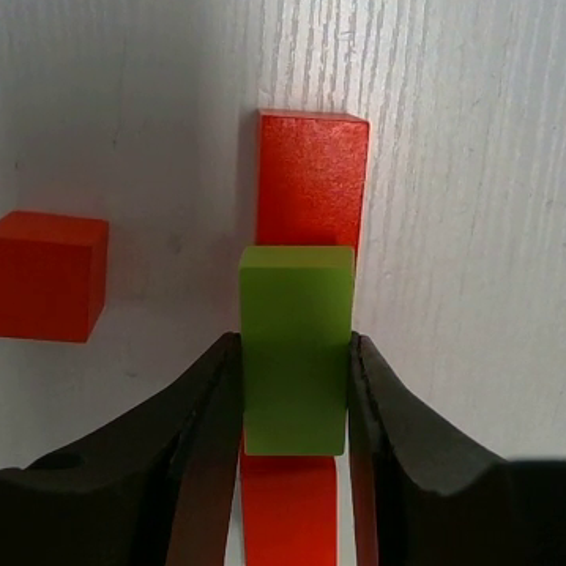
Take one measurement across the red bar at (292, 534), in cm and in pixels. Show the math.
Physical span ≈ 2.4 cm
Opposite edges: (245, 537), (337, 533)
Span in the image = √((337 - 245)² + (537 - 533)²) = 92 px
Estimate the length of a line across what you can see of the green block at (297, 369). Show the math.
Physical span ≈ 5.0 cm
Opposite edges: (297, 248), (297, 454)
Span in the image = 454 - 248 = 206 px
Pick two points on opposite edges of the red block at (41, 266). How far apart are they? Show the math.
Physical span ≈ 3.1 cm
Opposite edges: (37, 340), (44, 215)
Span in the image = √((44 - 37)² + (340 - 215)²) = 125 px
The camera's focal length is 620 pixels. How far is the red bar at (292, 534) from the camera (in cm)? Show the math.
Depth = focal length · physical span / span in the image = 620 · 2.4 / 92 = 16.2 cm
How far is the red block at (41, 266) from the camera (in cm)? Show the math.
Depth = focal length · physical span / span in the image = 620 · 3.1 / 125 = 15.4 cm
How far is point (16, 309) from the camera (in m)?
0.144
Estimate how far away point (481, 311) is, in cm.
18.9
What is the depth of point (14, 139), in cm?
15.4
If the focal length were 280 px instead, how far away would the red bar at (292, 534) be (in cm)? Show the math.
Depth = focal length · physical span / span in the image = 280 · 2.4 / 92 = 7.3 cm
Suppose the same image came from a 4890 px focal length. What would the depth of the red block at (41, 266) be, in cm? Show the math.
Depth = focal length · physical span / span in the image = 4890 · 3.1 / 125 = 121.3 cm
